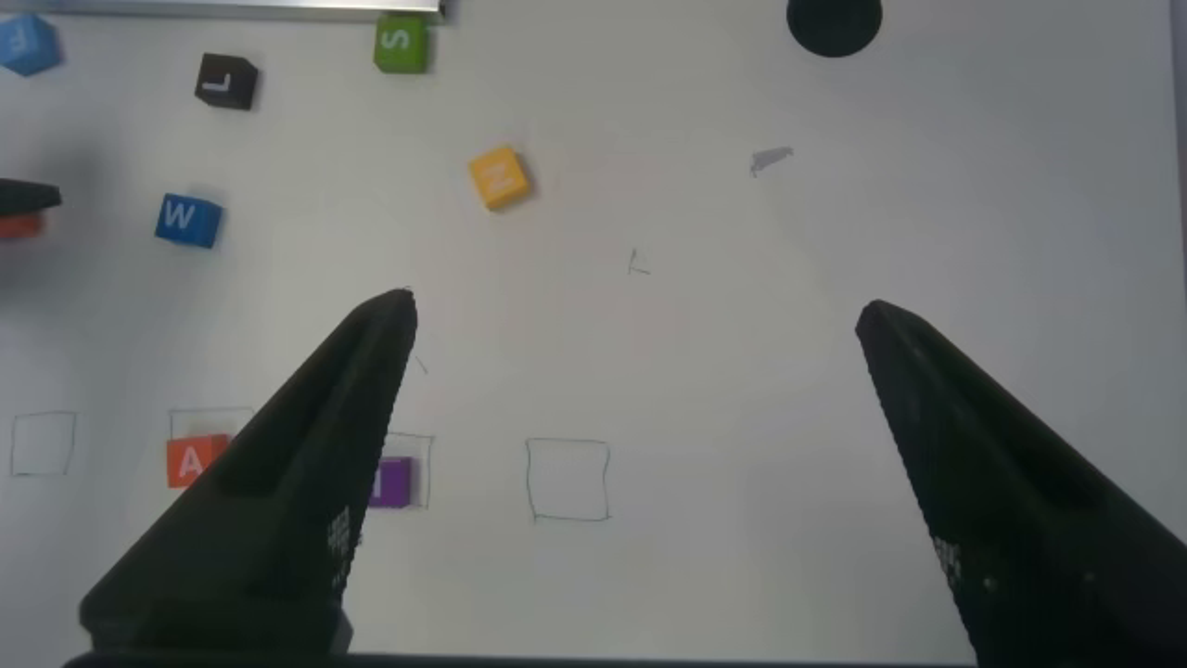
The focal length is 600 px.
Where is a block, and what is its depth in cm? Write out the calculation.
Pixel: (188, 221)
Endpoints: (183, 244), (194, 199)
Apparent size = √((194 − 183)² + (244 − 199)²) = 46 px
Real size ≈ 2.9 cm
Distance = focal length × real size ÷ apparent size = 600 × 2.9 ÷ 46 = 37.8 cm
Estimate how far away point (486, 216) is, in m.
0.38
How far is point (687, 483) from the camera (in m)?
0.36
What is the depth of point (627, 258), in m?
0.38
